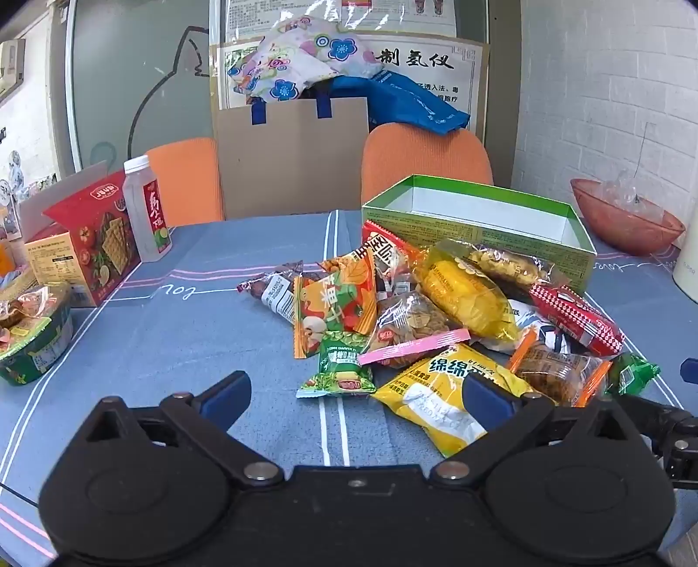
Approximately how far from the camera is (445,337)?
0.22 m

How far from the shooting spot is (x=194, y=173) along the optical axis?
0.81 m

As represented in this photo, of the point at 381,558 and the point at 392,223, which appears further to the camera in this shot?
the point at 392,223

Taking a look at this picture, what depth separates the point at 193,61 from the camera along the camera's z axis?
2.606 ft

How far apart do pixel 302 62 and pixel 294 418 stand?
3.008ft

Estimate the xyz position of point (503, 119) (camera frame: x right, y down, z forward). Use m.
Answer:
(0.535, -0.667, 0.977)

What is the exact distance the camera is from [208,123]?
93.2 cm

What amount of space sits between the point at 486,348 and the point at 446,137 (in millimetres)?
688

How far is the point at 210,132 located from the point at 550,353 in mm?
1182

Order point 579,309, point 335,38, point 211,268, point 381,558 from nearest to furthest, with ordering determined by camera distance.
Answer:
point 381,558, point 579,309, point 211,268, point 335,38

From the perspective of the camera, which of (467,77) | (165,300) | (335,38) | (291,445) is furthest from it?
(467,77)

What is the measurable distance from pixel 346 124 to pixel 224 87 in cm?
46.3

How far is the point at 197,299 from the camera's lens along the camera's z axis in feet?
1.10

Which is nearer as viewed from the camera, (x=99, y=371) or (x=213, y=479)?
(x=213, y=479)

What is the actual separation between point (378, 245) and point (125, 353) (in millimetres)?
287

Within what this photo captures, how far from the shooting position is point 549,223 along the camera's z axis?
1.493ft

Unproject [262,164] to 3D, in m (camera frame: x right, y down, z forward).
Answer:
(-0.257, -0.364, 0.792)

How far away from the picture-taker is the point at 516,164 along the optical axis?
1.05 meters

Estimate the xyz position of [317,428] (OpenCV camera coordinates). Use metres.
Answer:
(-0.027, 0.086, 0.205)

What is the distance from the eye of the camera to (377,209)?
364 millimetres

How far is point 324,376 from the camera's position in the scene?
22.0cm

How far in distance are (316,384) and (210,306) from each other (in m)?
0.17

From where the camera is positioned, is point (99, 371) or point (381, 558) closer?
point (381, 558)
